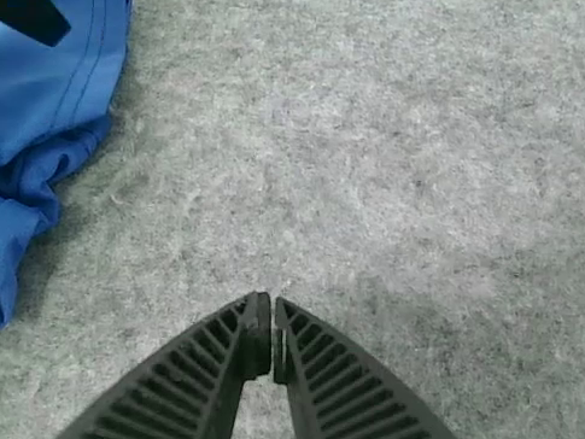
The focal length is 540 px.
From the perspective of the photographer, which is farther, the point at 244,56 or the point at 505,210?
the point at 244,56

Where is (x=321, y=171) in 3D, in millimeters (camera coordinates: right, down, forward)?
(12, -19, 217)

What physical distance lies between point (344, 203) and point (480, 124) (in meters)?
0.068

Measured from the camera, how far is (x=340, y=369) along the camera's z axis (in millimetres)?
105

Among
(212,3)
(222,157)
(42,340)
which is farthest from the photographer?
(212,3)

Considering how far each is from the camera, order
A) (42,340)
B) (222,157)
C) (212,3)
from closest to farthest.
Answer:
(42,340) → (222,157) → (212,3)

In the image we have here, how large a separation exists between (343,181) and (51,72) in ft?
0.410

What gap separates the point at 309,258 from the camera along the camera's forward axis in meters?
0.201

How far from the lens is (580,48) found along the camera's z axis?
24.0cm

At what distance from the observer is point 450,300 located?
192 mm

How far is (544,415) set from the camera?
0.175m

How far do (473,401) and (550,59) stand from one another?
15.3cm

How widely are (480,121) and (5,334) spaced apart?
19.8cm

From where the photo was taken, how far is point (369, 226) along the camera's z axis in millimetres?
206

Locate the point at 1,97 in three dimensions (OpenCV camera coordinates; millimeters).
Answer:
(-109, -46, 209)

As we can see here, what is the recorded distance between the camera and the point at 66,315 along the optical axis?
195mm

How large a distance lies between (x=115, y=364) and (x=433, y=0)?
210 mm

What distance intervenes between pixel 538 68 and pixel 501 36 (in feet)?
0.075

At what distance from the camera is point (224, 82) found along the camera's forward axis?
23.8 cm

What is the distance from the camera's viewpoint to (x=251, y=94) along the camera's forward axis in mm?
235

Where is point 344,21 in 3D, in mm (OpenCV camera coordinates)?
(24, -92, 252)

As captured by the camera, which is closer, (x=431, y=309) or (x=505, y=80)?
(x=431, y=309)

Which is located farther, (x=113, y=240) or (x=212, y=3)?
(x=212, y=3)
